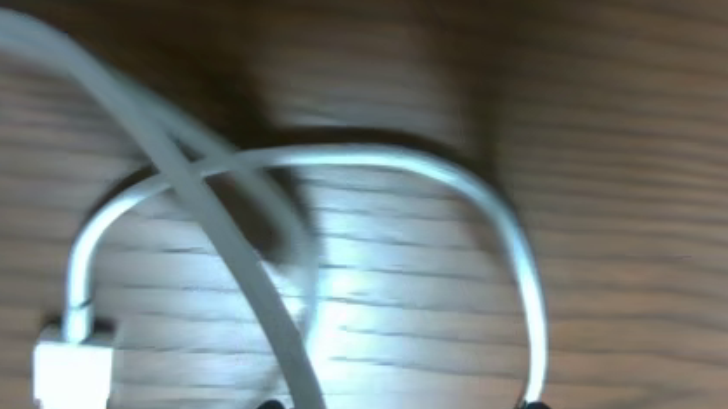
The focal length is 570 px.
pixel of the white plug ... <74, 394>
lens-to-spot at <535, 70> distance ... 9.7cm
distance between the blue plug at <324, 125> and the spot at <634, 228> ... no blue plug visible
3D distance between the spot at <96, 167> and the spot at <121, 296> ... 2.7cm
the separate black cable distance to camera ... can't see any separate black cable
